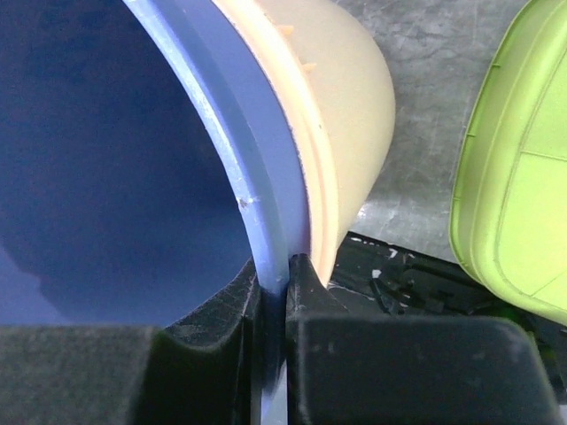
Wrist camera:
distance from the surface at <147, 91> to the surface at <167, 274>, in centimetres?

11.6 centimetres

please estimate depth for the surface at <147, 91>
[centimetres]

24.2 centimetres

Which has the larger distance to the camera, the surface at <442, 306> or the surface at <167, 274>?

the surface at <442, 306>

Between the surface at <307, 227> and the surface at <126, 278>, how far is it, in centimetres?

16.5 centimetres

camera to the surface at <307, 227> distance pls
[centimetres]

13.2 centimetres

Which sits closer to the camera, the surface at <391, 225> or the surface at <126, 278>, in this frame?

the surface at <126, 278>

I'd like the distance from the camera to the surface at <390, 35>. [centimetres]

34.9 centimetres

